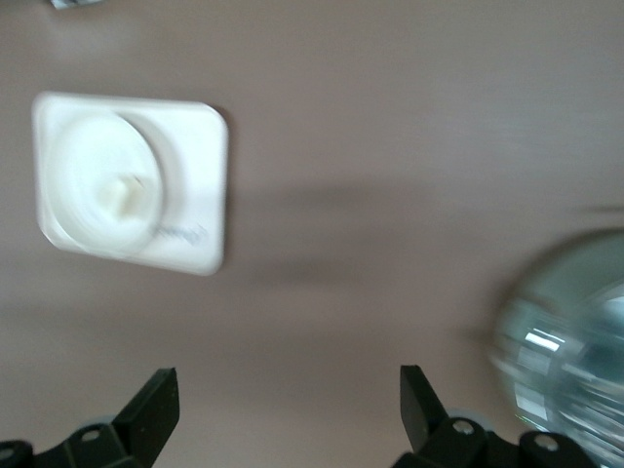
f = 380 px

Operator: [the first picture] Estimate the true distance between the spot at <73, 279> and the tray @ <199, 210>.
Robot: I'd say 10.5 inches.
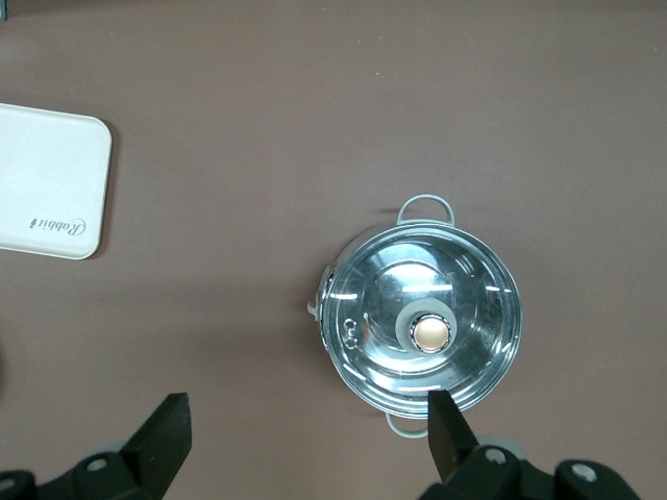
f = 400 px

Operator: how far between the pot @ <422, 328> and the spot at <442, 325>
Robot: approx 0.9 inches
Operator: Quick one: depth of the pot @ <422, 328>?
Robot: The camera is 17.4 inches from the pot @ <422, 328>.
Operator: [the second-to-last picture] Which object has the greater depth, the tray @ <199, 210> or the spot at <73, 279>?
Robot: Looks like the spot at <73, 279>.
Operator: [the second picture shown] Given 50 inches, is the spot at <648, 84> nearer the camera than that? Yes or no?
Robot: Yes
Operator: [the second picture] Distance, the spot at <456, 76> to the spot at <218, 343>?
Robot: My estimate is 21.6 inches.
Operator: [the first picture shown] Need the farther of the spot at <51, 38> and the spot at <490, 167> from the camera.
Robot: Looks like the spot at <51, 38>.
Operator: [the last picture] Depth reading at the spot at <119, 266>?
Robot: Depth: 24.7 inches.
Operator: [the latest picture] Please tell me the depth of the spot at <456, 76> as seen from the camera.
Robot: 23.7 inches from the camera.
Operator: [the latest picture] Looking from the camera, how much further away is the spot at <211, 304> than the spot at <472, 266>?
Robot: Depth difference is 4.1 inches.
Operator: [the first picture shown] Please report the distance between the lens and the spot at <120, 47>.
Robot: That's 19.6 inches.
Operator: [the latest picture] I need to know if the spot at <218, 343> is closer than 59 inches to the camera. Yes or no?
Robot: Yes
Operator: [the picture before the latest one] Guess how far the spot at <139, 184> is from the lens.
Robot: 20.6 inches, roughly.
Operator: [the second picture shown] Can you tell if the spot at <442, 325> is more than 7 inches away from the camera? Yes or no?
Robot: Yes
